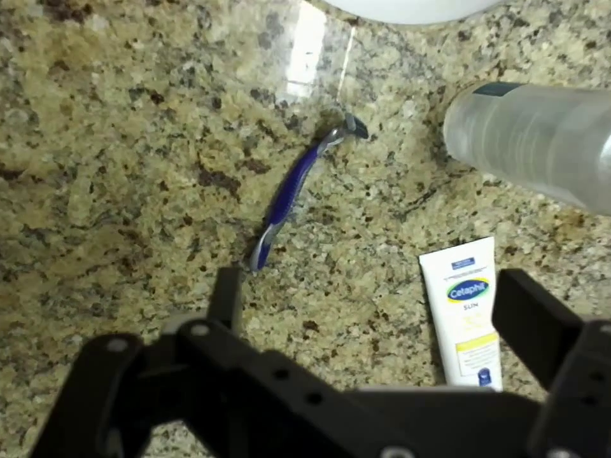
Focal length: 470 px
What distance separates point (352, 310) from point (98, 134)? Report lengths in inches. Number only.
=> 8.6
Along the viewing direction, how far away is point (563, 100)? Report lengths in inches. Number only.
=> 9.3
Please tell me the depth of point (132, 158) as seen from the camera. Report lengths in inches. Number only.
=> 11.3
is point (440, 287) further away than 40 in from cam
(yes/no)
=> No.
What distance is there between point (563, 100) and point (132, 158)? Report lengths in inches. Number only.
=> 9.5
